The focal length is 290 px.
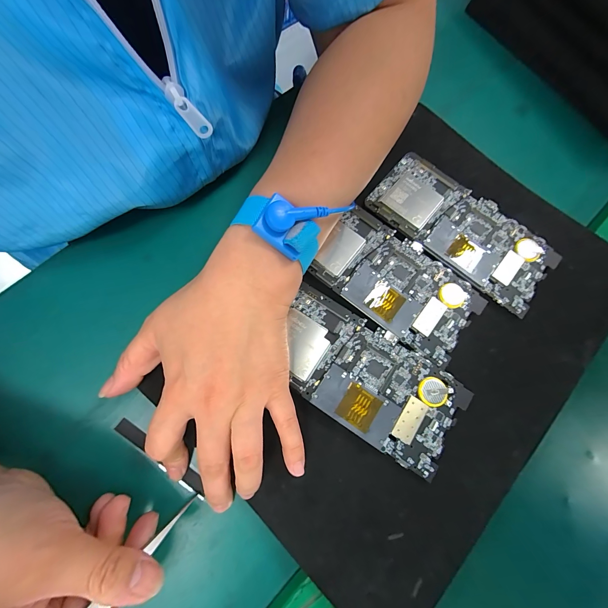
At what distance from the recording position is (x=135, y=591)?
154 mm

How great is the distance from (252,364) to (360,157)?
14.9 cm

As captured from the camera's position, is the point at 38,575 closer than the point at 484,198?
Yes

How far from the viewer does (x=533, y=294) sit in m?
0.230

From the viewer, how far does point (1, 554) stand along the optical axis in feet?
0.441

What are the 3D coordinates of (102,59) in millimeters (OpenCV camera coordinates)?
(-93, -113, 135)

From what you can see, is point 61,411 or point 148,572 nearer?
point 148,572

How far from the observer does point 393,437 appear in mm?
201

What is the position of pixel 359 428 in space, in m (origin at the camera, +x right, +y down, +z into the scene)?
(0.038, 0.084, 0.199)

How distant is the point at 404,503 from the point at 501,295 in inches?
6.66

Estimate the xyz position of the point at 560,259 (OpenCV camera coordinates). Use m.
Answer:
(0.209, -0.036, 0.238)

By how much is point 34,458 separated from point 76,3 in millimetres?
253

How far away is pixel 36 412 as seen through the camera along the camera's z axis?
206mm

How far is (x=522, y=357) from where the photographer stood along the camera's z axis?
228 millimetres

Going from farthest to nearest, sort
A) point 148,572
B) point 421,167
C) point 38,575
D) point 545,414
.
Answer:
point 421,167
point 545,414
point 148,572
point 38,575

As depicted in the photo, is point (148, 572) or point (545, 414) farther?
point (545, 414)

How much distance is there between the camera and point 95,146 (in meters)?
0.169

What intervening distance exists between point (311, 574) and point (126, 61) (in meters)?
0.301

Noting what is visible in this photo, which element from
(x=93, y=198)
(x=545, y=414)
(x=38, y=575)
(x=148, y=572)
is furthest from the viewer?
(x=545, y=414)

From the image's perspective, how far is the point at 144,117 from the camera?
167mm

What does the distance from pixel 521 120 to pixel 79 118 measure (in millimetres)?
382

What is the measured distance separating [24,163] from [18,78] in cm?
4.2

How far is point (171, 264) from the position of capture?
0.238m
